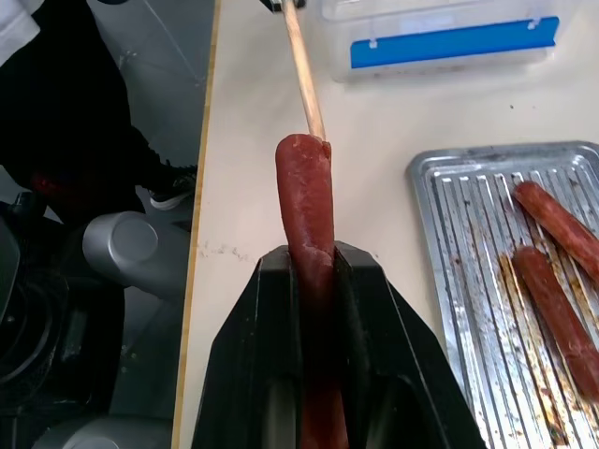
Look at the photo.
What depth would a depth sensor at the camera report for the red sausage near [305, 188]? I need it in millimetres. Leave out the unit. 94
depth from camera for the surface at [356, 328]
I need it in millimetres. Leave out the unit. 64
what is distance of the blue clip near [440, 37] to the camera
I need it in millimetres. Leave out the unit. 274
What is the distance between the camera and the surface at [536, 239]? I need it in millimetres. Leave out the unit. 240
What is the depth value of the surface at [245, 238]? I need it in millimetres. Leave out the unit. 277
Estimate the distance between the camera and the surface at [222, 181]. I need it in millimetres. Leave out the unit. 302
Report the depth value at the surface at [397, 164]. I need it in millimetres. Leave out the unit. 286
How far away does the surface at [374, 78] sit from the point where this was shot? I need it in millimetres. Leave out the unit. 327
